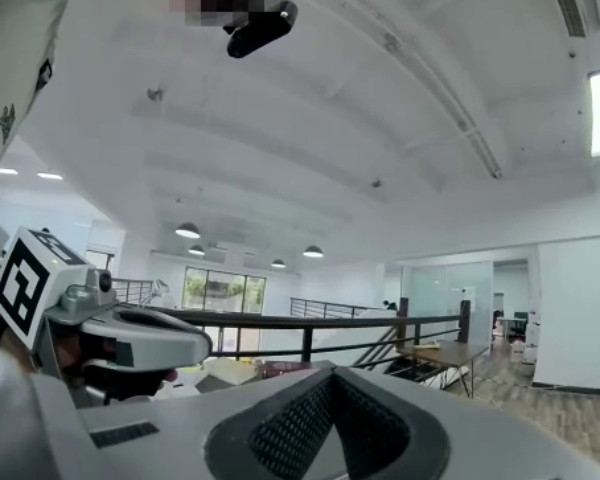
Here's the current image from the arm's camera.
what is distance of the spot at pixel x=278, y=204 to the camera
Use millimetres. 5432 millimetres.
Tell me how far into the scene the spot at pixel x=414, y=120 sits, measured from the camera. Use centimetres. 241.1 centimetres.
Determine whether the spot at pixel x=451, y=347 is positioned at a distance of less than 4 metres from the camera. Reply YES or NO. YES.
